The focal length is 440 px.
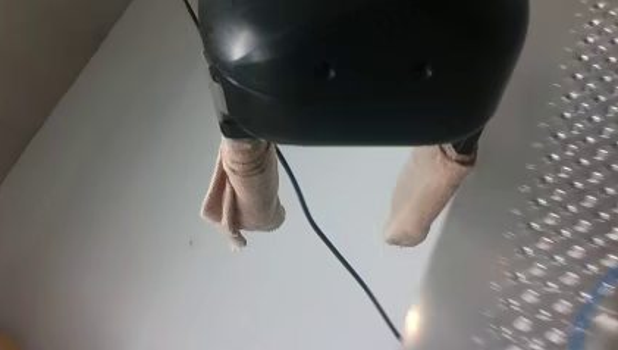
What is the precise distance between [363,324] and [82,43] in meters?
1.868

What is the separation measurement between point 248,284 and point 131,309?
0.395 metres

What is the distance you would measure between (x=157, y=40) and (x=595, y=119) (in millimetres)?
1997

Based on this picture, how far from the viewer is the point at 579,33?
39.0cm

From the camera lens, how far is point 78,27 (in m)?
2.089

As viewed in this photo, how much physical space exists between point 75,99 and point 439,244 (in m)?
2.124

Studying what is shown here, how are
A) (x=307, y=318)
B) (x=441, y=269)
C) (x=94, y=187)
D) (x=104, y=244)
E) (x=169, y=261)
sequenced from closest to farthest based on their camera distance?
(x=441, y=269)
(x=307, y=318)
(x=169, y=261)
(x=104, y=244)
(x=94, y=187)

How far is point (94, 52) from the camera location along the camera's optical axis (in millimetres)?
2181

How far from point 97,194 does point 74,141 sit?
1.256 feet

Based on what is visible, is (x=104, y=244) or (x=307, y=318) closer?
(x=307, y=318)

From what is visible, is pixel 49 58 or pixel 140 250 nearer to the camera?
pixel 140 250

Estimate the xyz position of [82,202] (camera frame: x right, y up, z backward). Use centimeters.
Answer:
(-84.4, -10.2, -168.0)

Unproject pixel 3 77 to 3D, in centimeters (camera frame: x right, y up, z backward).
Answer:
(-127.9, 40.9, -189.4)

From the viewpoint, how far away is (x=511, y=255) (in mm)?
321

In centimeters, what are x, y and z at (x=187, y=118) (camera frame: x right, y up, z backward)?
(-45.2, 20.9, -167.0)

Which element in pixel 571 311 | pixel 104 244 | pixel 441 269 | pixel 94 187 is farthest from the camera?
pixel 94 187

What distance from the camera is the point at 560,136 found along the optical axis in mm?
351

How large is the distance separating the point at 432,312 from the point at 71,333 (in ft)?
4.583

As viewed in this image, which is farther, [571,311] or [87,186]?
[87,186]

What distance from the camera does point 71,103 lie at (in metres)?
2.070

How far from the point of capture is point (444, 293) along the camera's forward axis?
32.7 centimetres

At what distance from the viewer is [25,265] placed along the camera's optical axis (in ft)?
5.378

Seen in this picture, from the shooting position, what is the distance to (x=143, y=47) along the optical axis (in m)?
2.055
